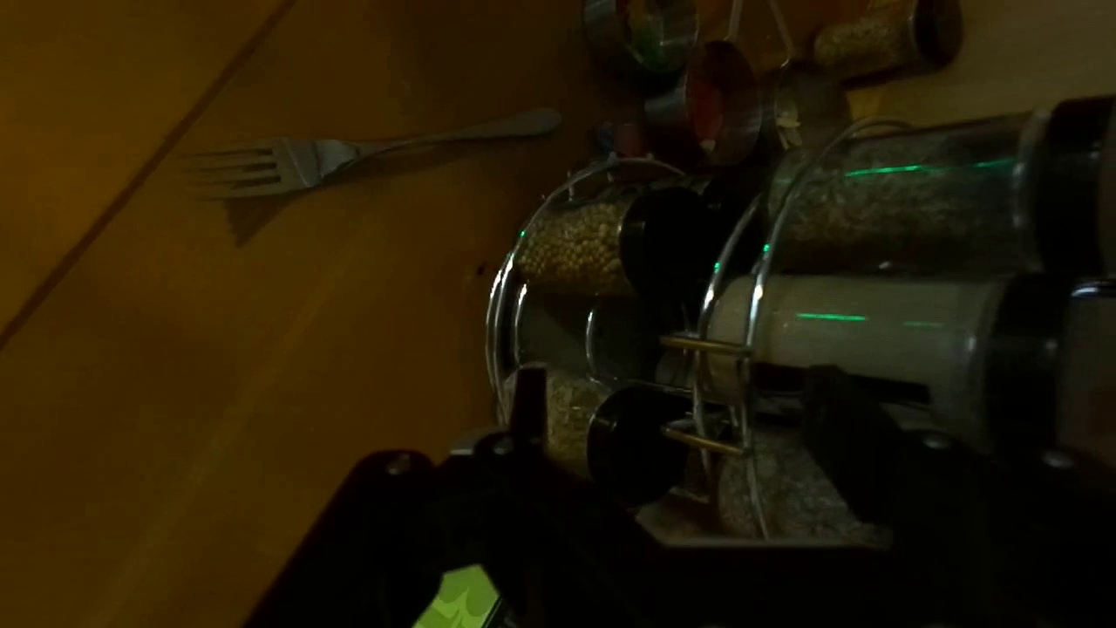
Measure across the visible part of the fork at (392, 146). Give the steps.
Actual size ≈ 17.7 cm
Edge pixels: (190, 179), (560, 120)
Size in pixels = √((560 − 190)² + (179 − 120)²) = 375 px
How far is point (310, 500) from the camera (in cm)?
27.7
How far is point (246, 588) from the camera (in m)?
0.263
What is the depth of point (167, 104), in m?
0.233
